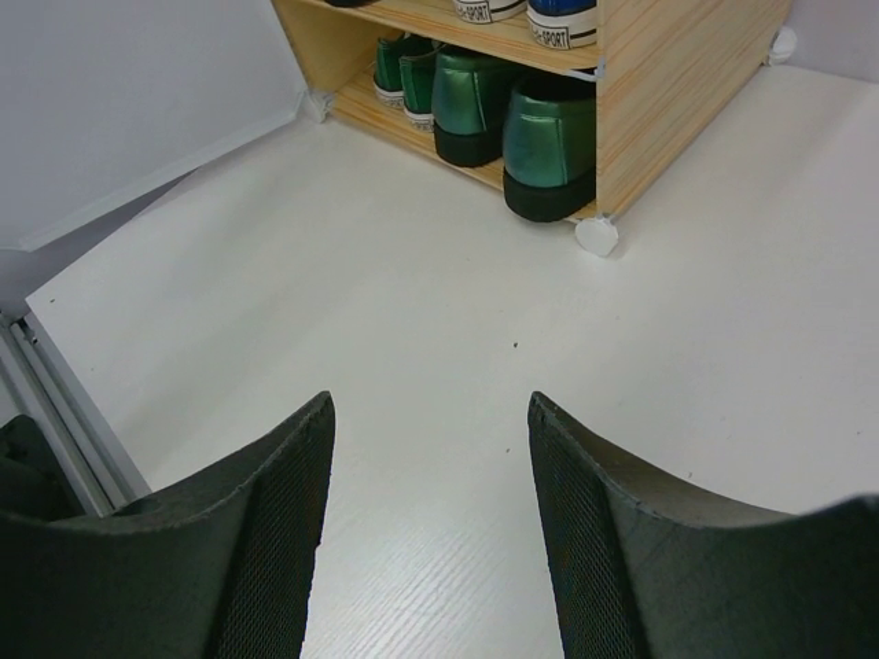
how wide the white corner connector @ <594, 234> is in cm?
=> 3.5 cm
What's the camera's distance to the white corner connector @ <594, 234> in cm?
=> 44.6 cm
